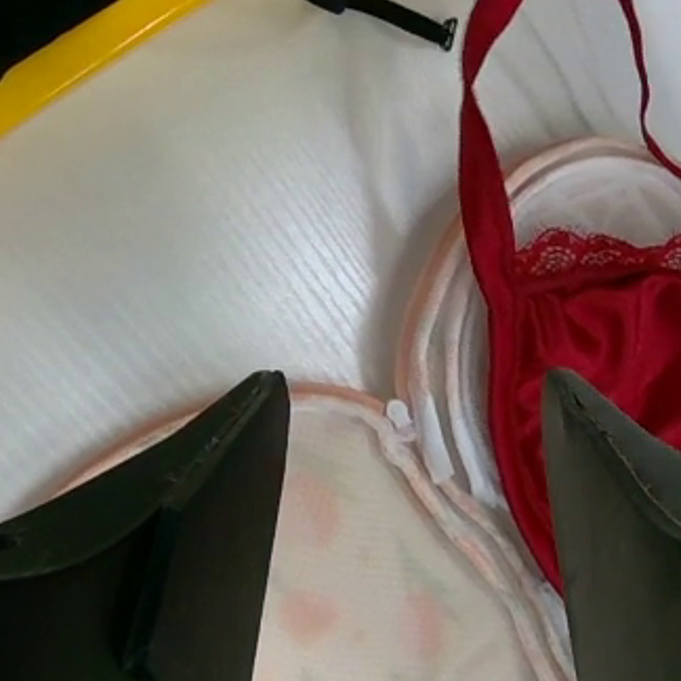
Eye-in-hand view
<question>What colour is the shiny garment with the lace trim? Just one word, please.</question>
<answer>Red</answer>
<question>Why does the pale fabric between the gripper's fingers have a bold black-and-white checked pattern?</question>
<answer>It isn't checked; it is pale cream with soft pinkish blotches.</answer>
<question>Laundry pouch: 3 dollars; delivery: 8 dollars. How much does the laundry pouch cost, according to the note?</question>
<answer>3 dollars</answer>
<question>Looking at this frame, how far are the fingertips from the printed lobe at pixel x=396, y=665 in inches? Digits only.</question>
<answer>7.8</answer>
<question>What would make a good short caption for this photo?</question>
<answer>Gripper above a lacy satin garment</answer>
